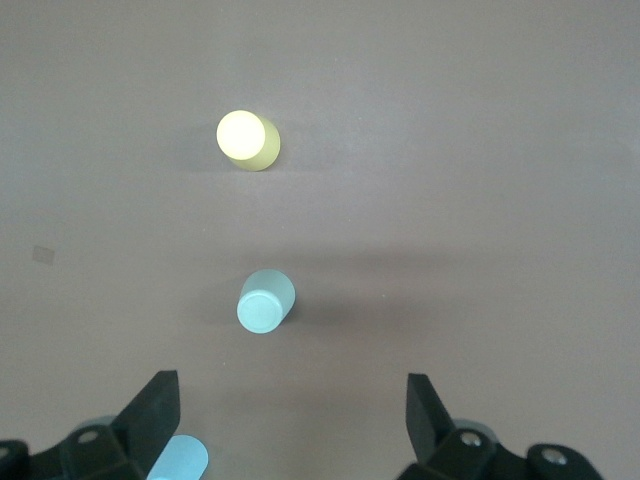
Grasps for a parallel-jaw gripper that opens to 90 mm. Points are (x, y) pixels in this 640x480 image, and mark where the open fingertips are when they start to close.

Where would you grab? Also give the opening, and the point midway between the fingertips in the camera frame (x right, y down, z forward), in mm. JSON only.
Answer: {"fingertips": [[232, 169], [265, 111]], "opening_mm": 81, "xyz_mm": [-90, -123, 471]}

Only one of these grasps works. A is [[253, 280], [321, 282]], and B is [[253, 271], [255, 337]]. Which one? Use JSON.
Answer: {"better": "B", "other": "slips"}

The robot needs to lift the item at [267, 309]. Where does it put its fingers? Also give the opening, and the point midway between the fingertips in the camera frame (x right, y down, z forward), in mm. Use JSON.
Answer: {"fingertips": [[235, 287], [291, 316]], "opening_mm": 82, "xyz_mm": [-77, 79, 504]}

